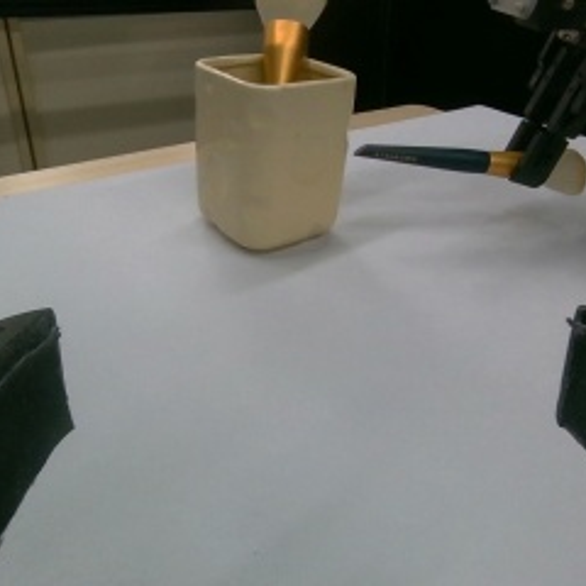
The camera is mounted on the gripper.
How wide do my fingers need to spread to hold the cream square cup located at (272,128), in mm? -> 97 mm
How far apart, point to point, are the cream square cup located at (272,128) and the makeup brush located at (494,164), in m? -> 0.178 m
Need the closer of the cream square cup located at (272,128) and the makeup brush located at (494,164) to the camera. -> The cream square cup
